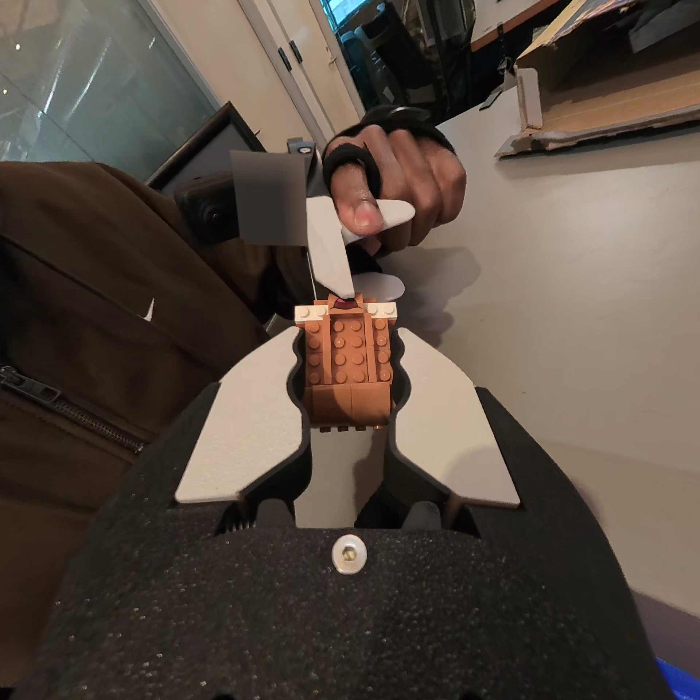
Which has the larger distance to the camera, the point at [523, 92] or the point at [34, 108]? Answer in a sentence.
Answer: Between the point at [523, 92] and the point at [34, 108], the object deeper in the scene is the point at [34, 108].
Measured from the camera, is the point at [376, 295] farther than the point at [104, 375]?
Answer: no
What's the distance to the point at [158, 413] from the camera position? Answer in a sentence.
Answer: Measured from the camera, the point at [158, 413] is 24.5 centimetres away.
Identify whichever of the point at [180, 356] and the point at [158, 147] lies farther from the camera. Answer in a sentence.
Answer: Of the pair the point at [180, 356] and the point at [158, 147], the one farther out is the point at [158, 147].
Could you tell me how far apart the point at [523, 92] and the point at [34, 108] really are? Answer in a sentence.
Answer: A string stretched from the point at [523, 92] to the point at [34, 108] would measure 290.4 centimetres.
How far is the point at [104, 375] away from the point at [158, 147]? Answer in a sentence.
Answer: The point at [158, 147] lies at a distance from the point at [104, 375] of about 269.9 centimetres.
